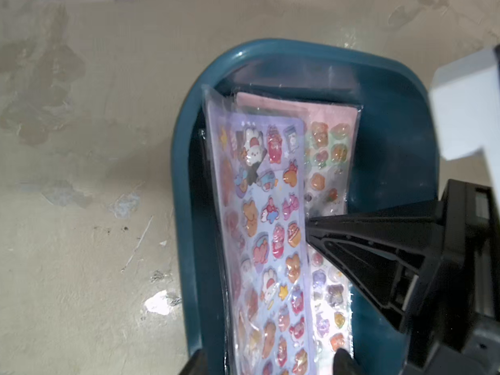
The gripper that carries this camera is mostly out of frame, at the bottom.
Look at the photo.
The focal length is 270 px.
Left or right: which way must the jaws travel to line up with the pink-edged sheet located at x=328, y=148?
From what I can see, right.

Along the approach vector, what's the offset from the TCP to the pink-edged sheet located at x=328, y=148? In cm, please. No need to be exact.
12cm or so.

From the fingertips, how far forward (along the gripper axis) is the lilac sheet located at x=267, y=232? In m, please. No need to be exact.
About 0.07m, forward only.

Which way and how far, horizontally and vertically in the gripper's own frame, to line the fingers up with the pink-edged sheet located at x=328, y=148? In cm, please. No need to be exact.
The gripper should go 4cm right and 4cm up.

